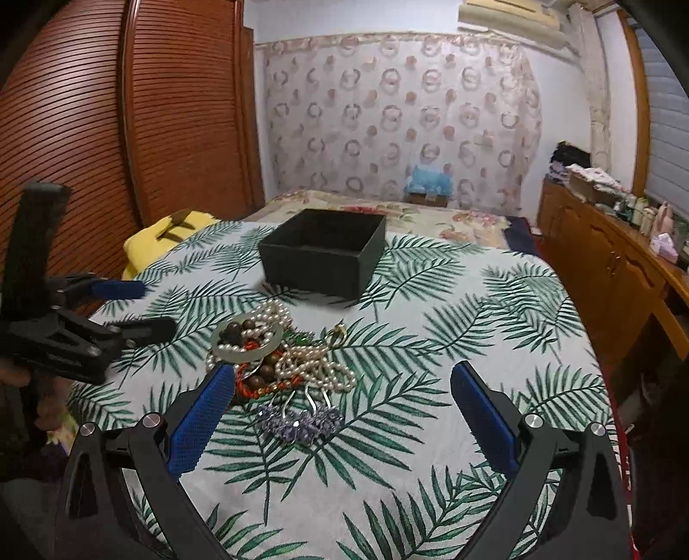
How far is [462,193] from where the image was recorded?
6.214 feet

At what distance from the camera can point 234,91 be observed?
1027mm

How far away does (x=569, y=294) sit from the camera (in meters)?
1.214

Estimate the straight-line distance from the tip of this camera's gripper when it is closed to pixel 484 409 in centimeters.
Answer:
7.2

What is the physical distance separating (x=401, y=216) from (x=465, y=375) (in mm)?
1291

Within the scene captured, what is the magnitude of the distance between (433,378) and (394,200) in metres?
2.133

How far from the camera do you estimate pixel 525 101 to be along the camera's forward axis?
4.164 ft

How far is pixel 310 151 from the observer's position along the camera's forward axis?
2.075 m

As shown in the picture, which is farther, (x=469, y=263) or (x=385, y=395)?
(x=469, y=263)

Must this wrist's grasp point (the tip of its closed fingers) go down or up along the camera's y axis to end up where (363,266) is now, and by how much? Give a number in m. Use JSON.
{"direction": "up", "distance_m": 0.063}

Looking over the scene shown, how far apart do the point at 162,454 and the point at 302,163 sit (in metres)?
2.431

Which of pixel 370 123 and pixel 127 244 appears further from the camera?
pixel 370 123

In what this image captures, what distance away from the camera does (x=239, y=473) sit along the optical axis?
0.143 metres

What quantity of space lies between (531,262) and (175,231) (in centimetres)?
91.4

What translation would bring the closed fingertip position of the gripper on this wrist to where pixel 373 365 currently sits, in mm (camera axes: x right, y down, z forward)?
(25, 28, 93)

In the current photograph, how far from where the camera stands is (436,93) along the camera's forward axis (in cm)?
152.5

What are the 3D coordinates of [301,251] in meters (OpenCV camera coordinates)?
(-0.044, -0.042, 0.280)

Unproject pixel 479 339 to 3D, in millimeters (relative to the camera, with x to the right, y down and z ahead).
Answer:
(135, 48, 237)

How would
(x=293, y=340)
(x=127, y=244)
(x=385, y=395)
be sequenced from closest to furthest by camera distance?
(x=385, y=395)
(x=293, y=340)
(x=127, y=244)

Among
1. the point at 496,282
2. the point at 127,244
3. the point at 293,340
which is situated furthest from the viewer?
the point at 127,244

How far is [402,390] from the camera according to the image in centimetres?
20.0

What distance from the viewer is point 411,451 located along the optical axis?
0.514 feet

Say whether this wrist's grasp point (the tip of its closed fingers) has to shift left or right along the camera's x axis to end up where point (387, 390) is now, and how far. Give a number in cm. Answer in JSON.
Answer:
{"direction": "right", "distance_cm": 3.5}

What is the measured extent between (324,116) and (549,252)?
2087mm

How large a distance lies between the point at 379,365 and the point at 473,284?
0.581ft

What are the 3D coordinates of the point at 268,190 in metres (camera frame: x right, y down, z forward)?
(-0.729, -0.976, 2.378)
